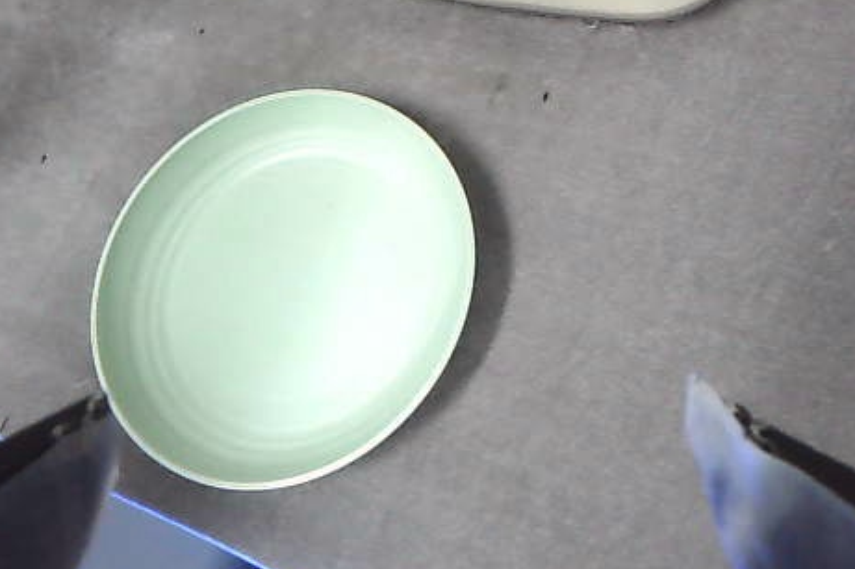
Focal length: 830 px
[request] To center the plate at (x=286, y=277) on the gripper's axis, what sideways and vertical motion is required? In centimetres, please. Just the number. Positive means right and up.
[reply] (-6.2, -8.8)
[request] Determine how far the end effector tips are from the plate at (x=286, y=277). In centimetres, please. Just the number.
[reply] 28.9
